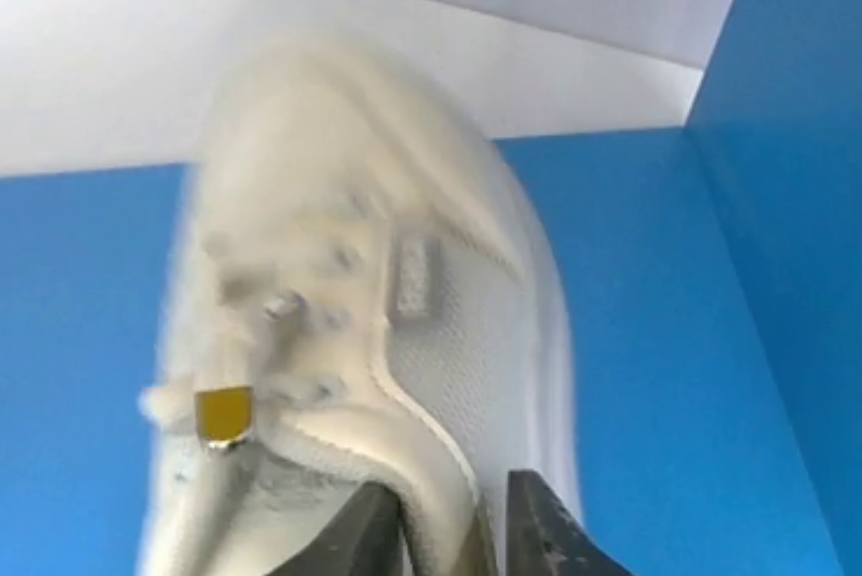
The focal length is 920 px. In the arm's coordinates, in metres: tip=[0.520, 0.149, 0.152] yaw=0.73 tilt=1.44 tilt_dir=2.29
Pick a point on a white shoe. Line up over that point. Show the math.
White shoe: at (366, 322)
Going straight down, the gripper lands at: (454, 500)
Error right in the picture ≈ -0.016 m
Error up in the picture ≈ 0.028 m
Picture right, in the arm's axes = (cos(yaw), sin(yaw)) = (cos(0.73), sin(0.73)) = (0.745, 0.667)
Picture up, in the arm's axes = (-sin(yaw), cos(yaw)) = (-0.667, 0.745)
Move = error right × picture right + error up × picture up = -0.016 × (0.745, 0.667) + 0.028 × (-0.667, 0.745) = (-0.031, 0.010) m
Target = tip + move = (0.520, 0.149) + (-0.031, 0.010) = (0.489, 0.159) m
Length of the move = √((-0.031)² + 0.010²) = 0.033 m
Lined up before moving (within 0.02 m)? 0.033 ≥ 0.02, so no
